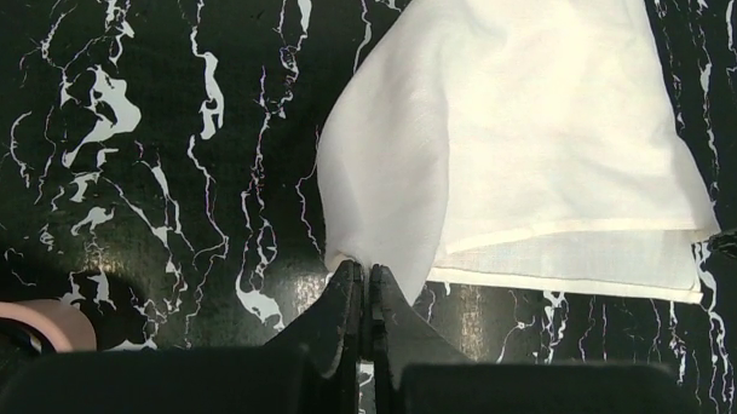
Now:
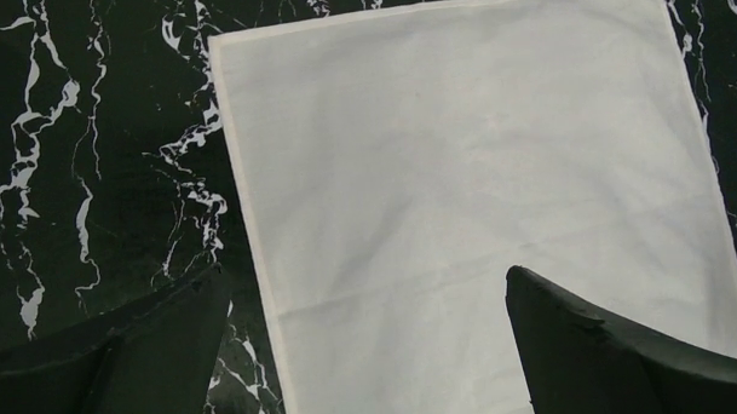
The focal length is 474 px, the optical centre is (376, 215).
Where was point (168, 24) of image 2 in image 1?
out of view
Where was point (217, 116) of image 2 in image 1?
out of view
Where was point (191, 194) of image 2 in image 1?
out of view
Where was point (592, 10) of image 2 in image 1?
out of view
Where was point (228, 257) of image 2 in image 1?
[139, 50]
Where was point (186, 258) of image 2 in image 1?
[78, 40]
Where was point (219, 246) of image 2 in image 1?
[128, 33]
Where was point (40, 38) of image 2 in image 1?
out of view
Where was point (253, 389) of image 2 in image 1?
[161, 232]
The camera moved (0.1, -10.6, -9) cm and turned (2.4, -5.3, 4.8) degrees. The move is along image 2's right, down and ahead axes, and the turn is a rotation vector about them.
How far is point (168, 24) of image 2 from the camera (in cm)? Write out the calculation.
Same point in image 1: out of view, so can't triangulate
Depth ≈ 38.1 cm
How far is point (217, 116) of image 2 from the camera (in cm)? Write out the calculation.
Same point in image 1: out of view, so can't triangulate
Depth ≈ 38.3 cm
